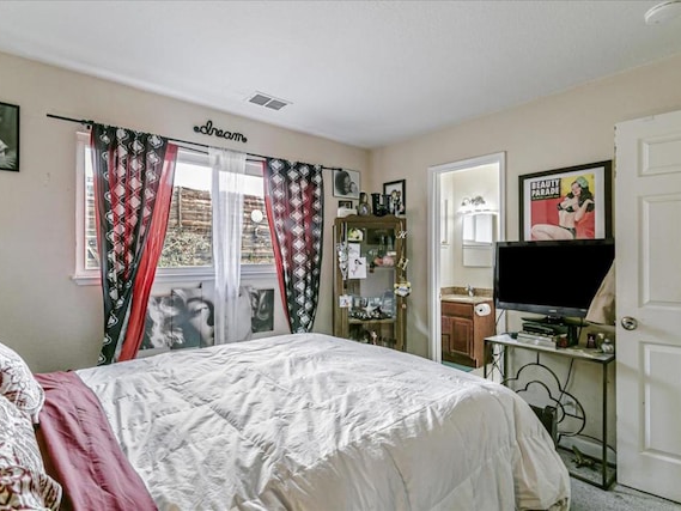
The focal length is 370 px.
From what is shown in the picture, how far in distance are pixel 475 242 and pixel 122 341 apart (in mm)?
4050

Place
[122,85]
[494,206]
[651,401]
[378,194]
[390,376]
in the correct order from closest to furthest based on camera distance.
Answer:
[390,376]
[651,401]
[122,85]
[378,194]
[494,206]

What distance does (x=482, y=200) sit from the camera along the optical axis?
15.7 ft

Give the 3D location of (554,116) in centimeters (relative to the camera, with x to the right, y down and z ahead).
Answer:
(159, -103, 273)

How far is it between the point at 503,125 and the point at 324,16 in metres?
1.84

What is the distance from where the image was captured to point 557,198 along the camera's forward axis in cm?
269

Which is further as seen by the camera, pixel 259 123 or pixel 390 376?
pixel 259 123

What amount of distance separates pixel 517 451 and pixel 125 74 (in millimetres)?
3077

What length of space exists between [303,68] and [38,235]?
1930 millimetres

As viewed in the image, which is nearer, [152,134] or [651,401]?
[651,401]

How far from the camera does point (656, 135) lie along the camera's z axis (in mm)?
2081

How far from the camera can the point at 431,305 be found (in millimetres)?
3595

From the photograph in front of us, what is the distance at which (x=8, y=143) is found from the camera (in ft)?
7.22

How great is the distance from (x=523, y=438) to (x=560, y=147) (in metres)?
2.11

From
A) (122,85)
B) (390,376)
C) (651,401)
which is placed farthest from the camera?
(122,85)

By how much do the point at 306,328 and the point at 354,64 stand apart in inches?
86.0

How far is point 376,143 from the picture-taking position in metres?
3.91

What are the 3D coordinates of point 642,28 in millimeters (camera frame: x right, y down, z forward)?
(1593, -1200, 1932)

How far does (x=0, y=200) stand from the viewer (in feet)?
7.16

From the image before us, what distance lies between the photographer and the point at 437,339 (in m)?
3.59

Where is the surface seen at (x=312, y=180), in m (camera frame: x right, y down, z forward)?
(-0.26, -0.72, 3.52)

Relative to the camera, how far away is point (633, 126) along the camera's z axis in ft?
7.07

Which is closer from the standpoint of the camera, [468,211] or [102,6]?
[102,6]
